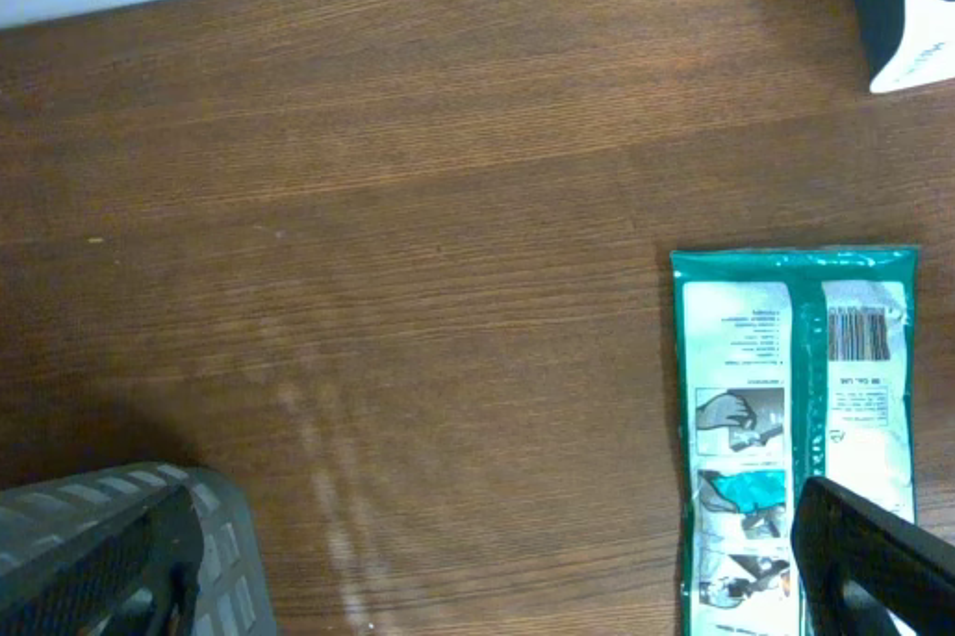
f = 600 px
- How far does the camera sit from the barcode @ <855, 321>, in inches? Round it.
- About 14 in.
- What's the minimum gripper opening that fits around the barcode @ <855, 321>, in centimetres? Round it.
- About 3 cm.
